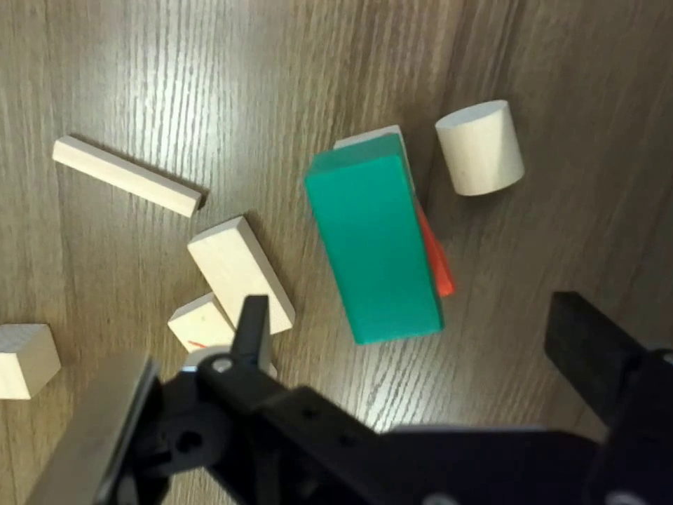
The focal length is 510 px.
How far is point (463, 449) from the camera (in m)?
0.090
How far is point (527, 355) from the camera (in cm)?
27.8
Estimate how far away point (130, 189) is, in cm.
24.6
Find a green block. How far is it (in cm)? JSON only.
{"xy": [374, 245], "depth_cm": 15.8}
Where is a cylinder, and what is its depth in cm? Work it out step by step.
Position in the image: (481, 153)
Edge pixels: (444, 160), (517, 138)
Span in pixels = √((517 - 444)² + (160 - 138)²) = 76 px
Physical span ≈ 2.9 cm
Depth = focal length × physical span / span in pixels = 510 × 2.9 / 76 = 19.5 cm
